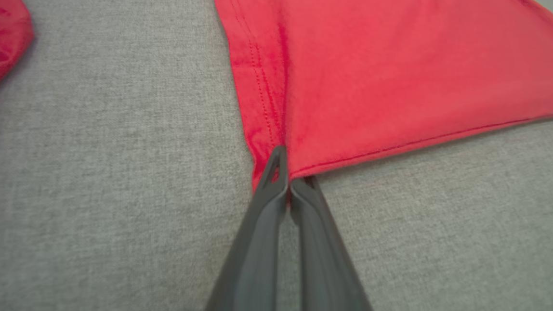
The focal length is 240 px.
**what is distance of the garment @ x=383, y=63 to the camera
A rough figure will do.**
14 centimeters

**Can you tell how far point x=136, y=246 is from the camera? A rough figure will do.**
9 centimeters

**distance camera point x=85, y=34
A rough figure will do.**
12 centimeters

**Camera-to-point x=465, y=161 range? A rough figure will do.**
12 centimeters

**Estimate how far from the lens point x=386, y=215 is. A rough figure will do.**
10 centimeters

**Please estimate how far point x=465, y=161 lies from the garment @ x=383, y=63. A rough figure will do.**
7 centimeters

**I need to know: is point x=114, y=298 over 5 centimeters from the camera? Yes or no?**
yes

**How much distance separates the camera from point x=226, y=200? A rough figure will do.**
10 centimeters

